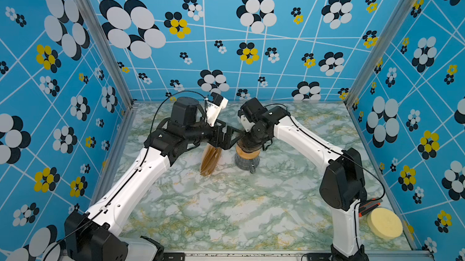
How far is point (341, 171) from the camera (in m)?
0.502
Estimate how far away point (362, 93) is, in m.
1.149
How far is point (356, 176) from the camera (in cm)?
53.2
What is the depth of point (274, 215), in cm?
86.1
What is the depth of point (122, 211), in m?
0.427
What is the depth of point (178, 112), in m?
0.554
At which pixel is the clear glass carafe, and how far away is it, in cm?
(251, 165), 90.1 cm
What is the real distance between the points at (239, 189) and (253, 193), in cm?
5.9
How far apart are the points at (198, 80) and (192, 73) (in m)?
0.049
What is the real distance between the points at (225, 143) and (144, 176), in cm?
24.1
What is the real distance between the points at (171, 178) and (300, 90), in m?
0.787
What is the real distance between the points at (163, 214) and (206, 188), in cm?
18.8
